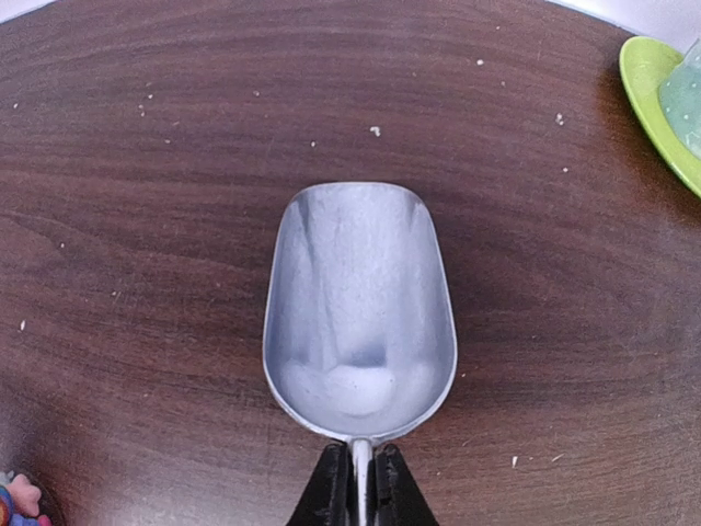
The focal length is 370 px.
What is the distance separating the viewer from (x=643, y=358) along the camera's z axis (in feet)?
0.50

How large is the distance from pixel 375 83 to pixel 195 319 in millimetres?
152

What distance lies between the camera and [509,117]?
18.6 cm

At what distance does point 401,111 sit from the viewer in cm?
18.4

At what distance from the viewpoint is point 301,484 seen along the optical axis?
138 mm

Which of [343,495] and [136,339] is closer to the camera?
[343,495]

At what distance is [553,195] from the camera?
17.4cm

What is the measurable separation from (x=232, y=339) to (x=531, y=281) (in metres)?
0.14

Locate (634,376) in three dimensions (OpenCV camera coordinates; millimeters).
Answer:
(147, 61, 151)

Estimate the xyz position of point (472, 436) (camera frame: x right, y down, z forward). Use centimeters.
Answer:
(5.1, 7.7, 14.5)

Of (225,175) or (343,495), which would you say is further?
(225,175)

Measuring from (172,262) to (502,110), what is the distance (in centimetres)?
19.1

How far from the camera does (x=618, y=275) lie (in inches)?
6.48

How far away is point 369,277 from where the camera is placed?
14.0 cm

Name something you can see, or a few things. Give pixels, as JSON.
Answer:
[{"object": "scoop", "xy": [359, 318]}]

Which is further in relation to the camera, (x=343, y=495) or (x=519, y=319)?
(x=519, y=319)

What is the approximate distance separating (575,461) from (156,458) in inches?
7.85

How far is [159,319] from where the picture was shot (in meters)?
0.15
